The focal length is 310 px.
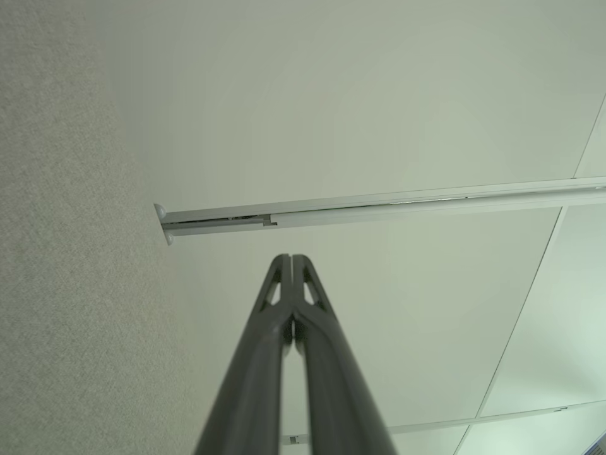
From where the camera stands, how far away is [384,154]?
0.724m

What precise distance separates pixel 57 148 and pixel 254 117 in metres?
0.478

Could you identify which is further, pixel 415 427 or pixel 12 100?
pixel 415 427

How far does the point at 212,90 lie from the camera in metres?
0.625

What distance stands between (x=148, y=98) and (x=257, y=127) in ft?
0.730

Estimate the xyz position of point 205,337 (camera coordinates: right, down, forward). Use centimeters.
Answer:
(-30.1, 33.9, 94.0)

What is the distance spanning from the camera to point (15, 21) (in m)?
0.194

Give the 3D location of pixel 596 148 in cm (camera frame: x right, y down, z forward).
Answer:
(71.9, -19.3, 74.7)

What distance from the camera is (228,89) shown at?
627mm

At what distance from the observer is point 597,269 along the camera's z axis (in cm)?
92.5

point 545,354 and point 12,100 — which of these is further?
point 545,354

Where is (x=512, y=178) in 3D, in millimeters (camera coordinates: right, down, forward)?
(524, -122, 776)

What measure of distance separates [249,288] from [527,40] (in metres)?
0.854

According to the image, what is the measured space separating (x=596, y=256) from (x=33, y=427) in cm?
126.4

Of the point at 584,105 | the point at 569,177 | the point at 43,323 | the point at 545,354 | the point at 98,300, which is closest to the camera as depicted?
the point at 43,323

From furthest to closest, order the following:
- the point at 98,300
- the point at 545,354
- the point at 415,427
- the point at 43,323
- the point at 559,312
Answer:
the point at 415,427
the point at 545,354
the point at 559,312
the point at 98,300
the point at 43,323

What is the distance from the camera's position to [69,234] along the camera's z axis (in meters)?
0.216

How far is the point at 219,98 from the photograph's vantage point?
0.633 meters

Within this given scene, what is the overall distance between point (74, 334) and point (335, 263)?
69.6cm

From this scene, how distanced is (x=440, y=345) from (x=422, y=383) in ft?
0.694

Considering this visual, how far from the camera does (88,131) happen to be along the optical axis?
0.869 feet

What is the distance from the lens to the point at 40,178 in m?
0.198
